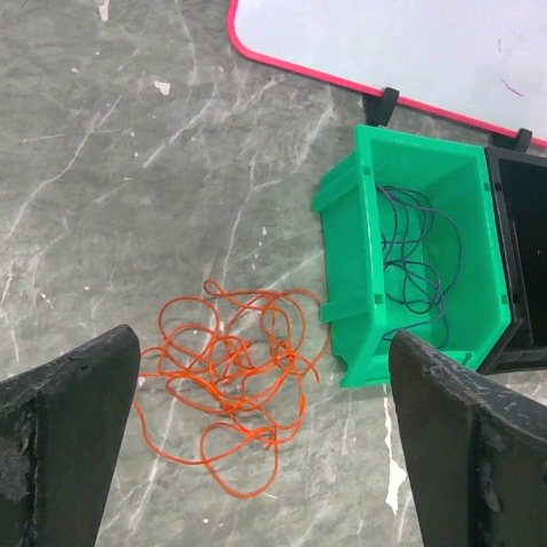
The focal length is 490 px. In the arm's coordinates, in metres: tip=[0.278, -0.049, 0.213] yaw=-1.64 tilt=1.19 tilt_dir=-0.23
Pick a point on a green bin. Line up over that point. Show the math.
Green bin: at (430, 165)
Where the gripper would land: (155, 375)
Offset right in the picture ≈ 0.193 m
Offset up in the picture ≈ 0.169 m
Picture right, in the arm's axes = (cos(yaw), sin(yaw)) = (cos(-1.64), sin(-1.64)) = (-0.069, -0.998)
Picture up, in the arm's axes = (-sin(yaw), cos(yaw)) = (0.998, -0.069)
Move = offset right * picture right + offset up * picture up = 0.193 * (-0.069, -0.998) + 0.169 * (0.998, -0.069) = (0.155, -0.204) m
Target = tip + move = (0.278, -0.049) + (0.155, -0.204) = (0.433, -0.253) m
Distance to move = sqrt(0.155^2 + (-0.204)^2) = 0.256 m
Lined up already (within 0.02 m)? 0.256 >= 0.02, so no
